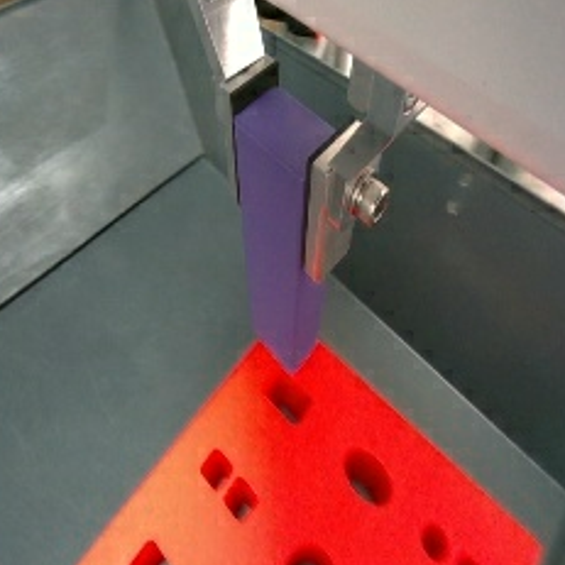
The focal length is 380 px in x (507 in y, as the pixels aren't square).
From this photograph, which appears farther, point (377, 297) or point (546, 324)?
point (377, 297)

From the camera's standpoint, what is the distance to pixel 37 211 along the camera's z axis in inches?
16.67

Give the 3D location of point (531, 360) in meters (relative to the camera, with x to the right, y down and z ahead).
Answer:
(0.200, 0.047, 0.310)

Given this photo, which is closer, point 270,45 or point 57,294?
point 270,45

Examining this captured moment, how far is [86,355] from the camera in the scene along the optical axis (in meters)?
0.380

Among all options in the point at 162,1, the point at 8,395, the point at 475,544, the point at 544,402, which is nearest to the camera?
the point at 475,544

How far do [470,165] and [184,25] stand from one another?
1.189 ft

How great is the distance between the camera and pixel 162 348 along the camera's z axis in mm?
386

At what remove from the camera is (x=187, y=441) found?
0.949 ft

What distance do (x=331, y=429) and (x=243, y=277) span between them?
182 millimetres

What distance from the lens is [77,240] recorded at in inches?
17.38

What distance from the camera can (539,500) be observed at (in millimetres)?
323

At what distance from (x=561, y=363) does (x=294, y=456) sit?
21.0 centimetres

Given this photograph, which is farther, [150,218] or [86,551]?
[150,218]

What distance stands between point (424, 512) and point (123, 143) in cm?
44.4

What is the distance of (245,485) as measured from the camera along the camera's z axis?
0.281 metres

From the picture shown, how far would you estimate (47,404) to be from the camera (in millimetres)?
353

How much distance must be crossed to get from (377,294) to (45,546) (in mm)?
343

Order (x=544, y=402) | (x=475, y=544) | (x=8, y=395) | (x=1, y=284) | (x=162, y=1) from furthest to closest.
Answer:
(x=162, y=1) > (x=1, y=284) > (x=8, y=395) > (x=544, y=402) > (x=475, y=544)

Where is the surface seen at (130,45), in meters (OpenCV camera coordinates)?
(-0.195, -0.229, 0.484)

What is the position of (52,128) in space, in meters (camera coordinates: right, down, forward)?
(-0.269, -0.135, 0.435)

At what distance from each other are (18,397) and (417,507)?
36.3cm

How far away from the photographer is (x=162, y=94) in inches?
19.77
